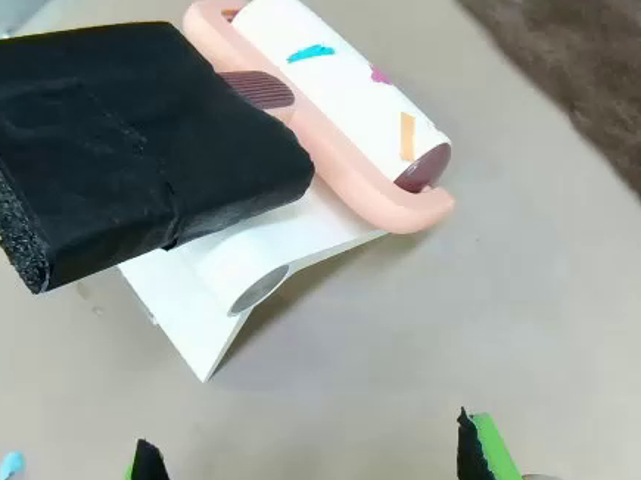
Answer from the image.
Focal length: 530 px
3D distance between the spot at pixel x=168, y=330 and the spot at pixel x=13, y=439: 112 millimetres
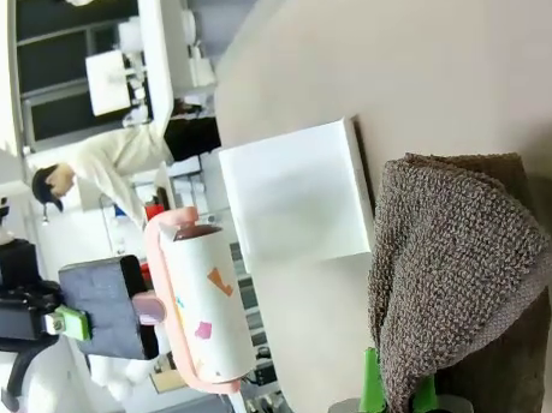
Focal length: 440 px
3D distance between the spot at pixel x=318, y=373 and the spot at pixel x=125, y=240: 5051 millimetres
